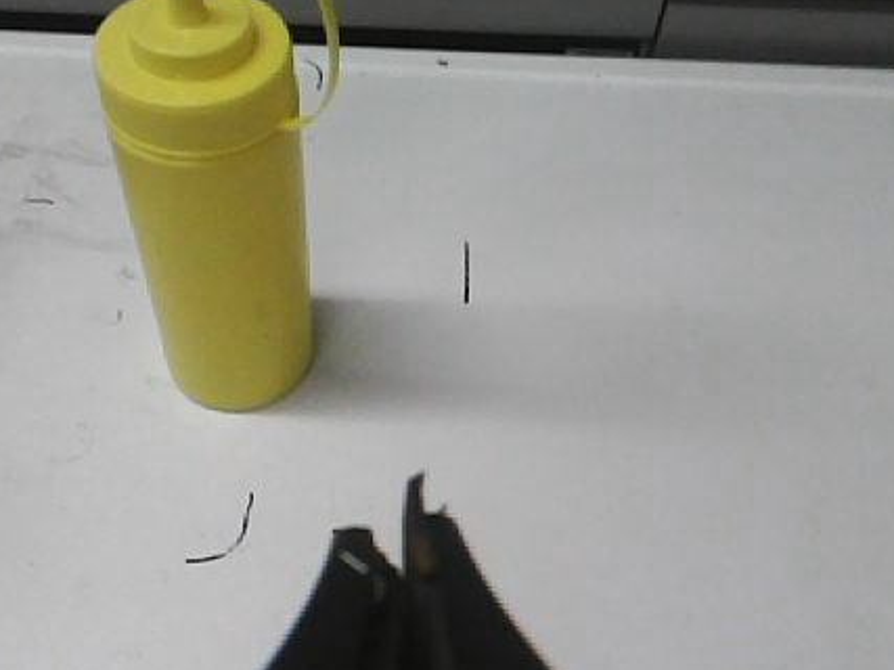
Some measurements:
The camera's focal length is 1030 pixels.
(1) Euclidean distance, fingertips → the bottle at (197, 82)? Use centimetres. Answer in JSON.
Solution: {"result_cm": 21.8}
